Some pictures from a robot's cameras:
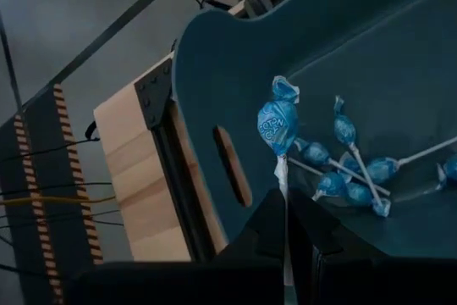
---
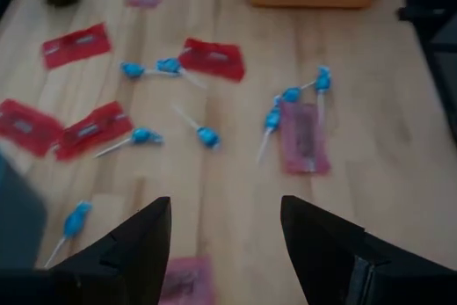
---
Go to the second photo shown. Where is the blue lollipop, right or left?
left
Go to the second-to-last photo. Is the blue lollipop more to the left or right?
right
